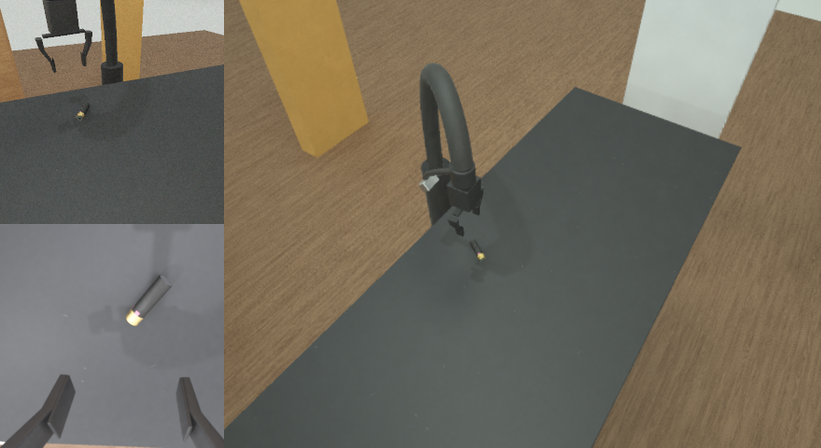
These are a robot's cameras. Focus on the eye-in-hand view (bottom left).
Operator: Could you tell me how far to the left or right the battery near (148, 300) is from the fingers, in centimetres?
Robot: right: 1.7 centimetres
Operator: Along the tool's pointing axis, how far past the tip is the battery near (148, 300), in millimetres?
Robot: 114 millimetres
